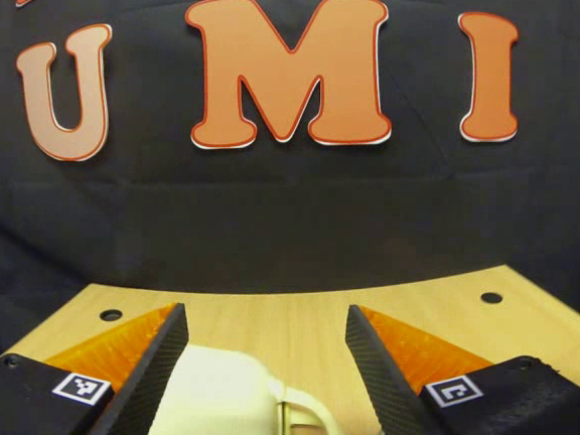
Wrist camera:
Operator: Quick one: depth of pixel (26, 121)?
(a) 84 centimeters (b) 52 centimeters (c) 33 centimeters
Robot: (b) 52 centimeters
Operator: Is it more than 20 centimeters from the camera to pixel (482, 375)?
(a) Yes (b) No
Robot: (b) No
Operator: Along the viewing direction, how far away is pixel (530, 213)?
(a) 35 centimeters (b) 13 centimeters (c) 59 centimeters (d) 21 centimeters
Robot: (c) 59 centimeters
